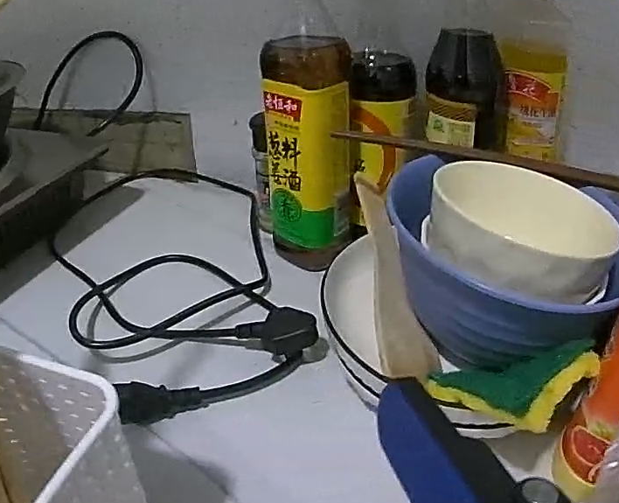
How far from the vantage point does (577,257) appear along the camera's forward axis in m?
0.240

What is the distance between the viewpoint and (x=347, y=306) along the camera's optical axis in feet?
1.122

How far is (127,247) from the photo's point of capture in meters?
0.476

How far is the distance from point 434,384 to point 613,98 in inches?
11.95

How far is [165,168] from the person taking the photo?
594mm

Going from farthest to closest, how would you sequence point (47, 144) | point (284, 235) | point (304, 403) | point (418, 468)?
point (47, 144) > point (284, 235) > point (304, 403) > point (418, 468)

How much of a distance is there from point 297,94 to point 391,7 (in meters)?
0.113

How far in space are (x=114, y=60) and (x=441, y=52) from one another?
0.368 metres

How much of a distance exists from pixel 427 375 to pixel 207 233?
0.902ft

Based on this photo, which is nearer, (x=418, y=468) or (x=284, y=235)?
(x=418, y=468)

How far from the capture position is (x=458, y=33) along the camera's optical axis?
1.191 feet

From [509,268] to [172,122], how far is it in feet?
1.395

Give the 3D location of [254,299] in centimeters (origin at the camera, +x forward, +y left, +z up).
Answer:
(40.7, 4.1, -3.7)

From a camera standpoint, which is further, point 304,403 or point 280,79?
point 280,79

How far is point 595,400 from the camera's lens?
232mm

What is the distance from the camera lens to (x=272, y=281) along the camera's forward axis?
0.433m

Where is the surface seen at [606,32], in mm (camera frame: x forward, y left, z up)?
(371, -259, 170)

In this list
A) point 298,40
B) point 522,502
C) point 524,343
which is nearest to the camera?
point 522,502

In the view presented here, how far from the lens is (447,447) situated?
0.305ft

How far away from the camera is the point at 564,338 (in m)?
0.243

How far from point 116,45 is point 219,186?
198 mm

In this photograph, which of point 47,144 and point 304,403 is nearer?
point 304,403

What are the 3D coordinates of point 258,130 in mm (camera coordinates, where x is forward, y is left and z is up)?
(444, 41, 101)
